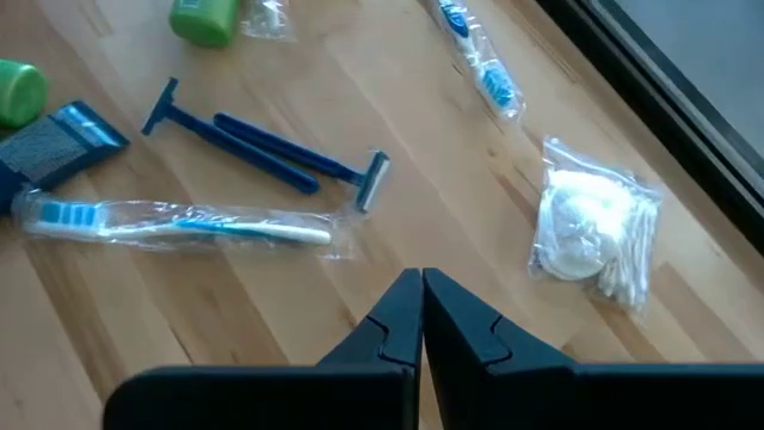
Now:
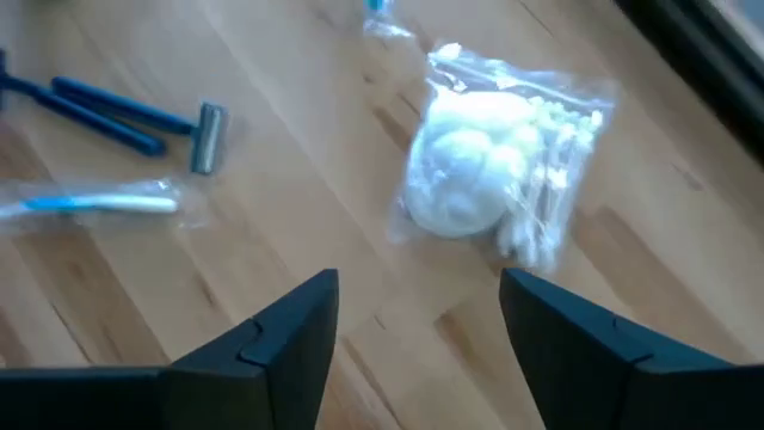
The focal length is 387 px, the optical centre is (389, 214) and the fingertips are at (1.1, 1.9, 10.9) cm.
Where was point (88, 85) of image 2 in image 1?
[252, 124]
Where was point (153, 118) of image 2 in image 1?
[317, 161]
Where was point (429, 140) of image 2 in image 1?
[557, 202]
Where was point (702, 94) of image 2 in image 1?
[712, 195]
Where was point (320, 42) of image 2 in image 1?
[452, 120]
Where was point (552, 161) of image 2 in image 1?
[638, 226]
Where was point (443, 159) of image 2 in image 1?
[571, 216]
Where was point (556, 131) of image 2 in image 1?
[637, 206]
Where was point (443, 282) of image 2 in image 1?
[560, 316]
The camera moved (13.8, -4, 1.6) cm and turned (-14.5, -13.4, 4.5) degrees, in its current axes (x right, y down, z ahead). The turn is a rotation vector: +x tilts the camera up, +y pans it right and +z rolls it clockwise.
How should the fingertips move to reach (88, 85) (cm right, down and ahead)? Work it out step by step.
Same point in image 1: (252, 124)
Lens distortion: small
With the camera's turn undone = (252, 124) rotated by (14.5, 13.4, -4.5) degrees = (330, 29)
Disparity in x = 330 − 88 = 242 px
Pixels from centre = 330 − 389 = -59 px
Depth = (focal length × move right − pixels from centre × move ahead) ÷ disparity = (387 × 13.8 − (-59) × 1.6) ÷ 242 = (5340.6 − (-94.4)) ÷ 242 = 5435 ÷ 242 = 22.5 cm
Right of the camera ≈ -17.8 cm
Down from the camera ≈ -7.6 cm
Offset = (right, down, depth) − fingertips = (-17.8, -7.6, 22.5) − (1.1, 1.9, 10.9) = (-18.9, -9.5, 11.6) cm
Would closing now pinch that exact spot? no
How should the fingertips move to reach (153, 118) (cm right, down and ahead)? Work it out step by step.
Same point in image 1: (317, 161)
Lens distortion: small
With the camera's turn undone = (317, 161) rotated by (14.5, 13.4, -4.5) degrees = (399, 60)
Disparity in x = 399 − 153 = 246 px
Pixels from centre = 399 − 389 = 10 px
Depth = (focal length × move right − pixels from centre × move ahead) ÷ disparity = (387 × 13.8 − 10 × 1.6) ÷ 246 = (5340.6 − 16) ÷ 246 = 5324.6 ÷ 246 = 21.6 cm
Right of the camera ≈ -13.4 cm
Down from the camera ≈ -5.4 cm
Offset = (right, down, depth) − fingertips = (-13.4, -5.4, 21.6) − (1.1, 1.9, 10.9) = (-14.5, -7.3, 10.7) cm
Would closing now pinch that exact spot? no
